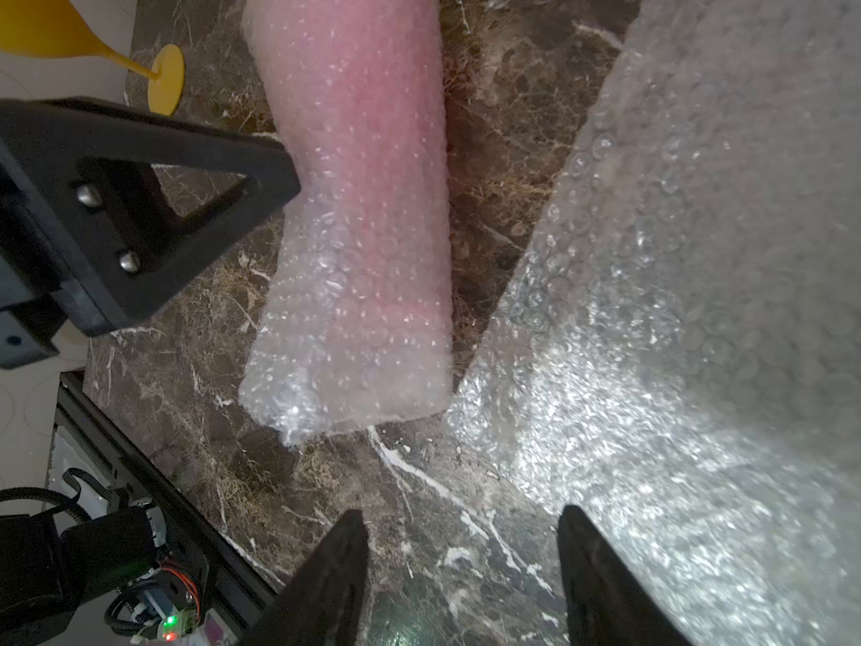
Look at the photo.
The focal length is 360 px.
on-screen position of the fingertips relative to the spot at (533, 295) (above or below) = below
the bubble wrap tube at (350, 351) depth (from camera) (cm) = 16.0
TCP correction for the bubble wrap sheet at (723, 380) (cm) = 10.6 right, then 0.2 up
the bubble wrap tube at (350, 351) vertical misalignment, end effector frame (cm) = 0.5 up
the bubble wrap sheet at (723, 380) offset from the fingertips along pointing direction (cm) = 6.0
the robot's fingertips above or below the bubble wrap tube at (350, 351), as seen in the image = below
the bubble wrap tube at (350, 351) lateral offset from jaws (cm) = 5.0 left
